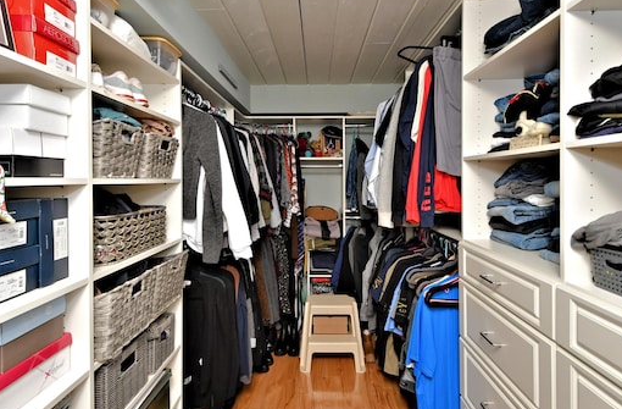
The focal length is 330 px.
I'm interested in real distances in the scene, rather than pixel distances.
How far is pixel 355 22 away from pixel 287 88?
144cm

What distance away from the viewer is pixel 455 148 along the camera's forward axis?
4.74 feet

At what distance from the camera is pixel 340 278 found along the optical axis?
8.90ft

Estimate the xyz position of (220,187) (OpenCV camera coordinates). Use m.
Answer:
(-0.42, -0.08, 1.54)

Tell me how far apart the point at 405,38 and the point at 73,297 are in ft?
6.96

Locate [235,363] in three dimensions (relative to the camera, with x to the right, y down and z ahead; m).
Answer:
(-0.39, 0.83, 1.79)

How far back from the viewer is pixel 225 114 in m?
2.34

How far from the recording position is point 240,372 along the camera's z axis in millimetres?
1966

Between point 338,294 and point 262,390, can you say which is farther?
point 338,294

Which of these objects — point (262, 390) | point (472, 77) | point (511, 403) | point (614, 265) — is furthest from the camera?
point (262, 390)

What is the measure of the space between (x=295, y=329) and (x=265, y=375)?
479 millimetres

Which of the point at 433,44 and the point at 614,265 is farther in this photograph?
the point at 433,44

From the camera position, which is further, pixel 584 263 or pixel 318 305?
pixel 318 305

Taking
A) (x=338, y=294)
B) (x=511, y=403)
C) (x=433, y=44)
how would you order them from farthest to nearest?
(x=338, y=294), (x=433, y=44), (x=511, y=403)

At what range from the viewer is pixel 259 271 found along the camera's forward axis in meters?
2.27

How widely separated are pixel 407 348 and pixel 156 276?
114 cm

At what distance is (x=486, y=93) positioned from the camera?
136 cm

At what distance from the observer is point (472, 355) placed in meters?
1.30

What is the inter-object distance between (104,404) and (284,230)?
5.78 feet

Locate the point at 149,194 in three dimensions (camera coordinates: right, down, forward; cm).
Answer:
(-73, -5, 153)

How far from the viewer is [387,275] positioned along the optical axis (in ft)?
6.21

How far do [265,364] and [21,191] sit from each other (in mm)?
1841

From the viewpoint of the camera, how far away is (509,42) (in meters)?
1.14
